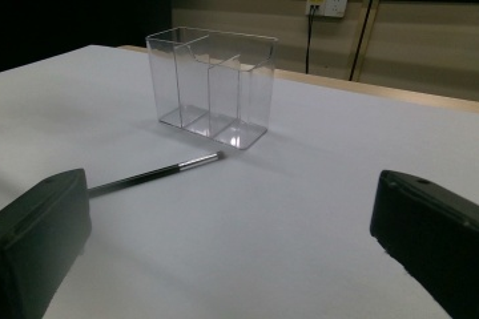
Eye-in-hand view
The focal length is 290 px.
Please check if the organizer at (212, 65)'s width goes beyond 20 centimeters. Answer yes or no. no
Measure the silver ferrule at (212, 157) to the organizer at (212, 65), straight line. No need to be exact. about 9 centimeters
